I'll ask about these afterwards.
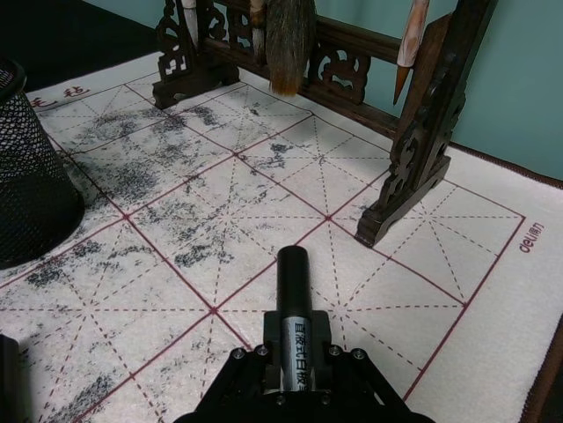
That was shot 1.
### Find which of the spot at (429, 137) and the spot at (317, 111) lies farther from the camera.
It's the spot at (317, 111).

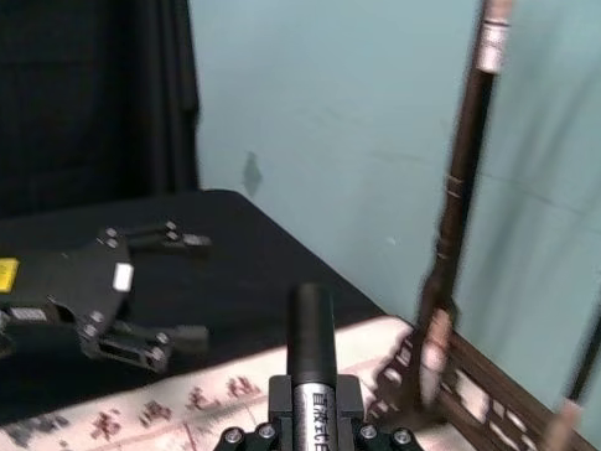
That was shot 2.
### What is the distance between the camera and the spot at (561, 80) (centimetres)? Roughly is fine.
I'd say 34 cm.

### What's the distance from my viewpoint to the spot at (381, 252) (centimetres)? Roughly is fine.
54 cm, roughly.

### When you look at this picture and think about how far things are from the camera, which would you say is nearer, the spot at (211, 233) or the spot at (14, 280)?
the spot at (14, 280)

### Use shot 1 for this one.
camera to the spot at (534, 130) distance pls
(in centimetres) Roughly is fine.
It's 28 cm away.

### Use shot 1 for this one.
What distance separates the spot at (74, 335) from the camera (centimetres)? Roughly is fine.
The camera is 18 cm from the spot at (74, 335).

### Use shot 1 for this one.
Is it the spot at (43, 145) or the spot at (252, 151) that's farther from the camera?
The spot at (252, 151) is further away.

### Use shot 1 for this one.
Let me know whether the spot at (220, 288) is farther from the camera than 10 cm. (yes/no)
Yes

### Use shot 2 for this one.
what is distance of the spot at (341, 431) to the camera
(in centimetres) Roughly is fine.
The spot at (341, 431) sits about 15 cm away.

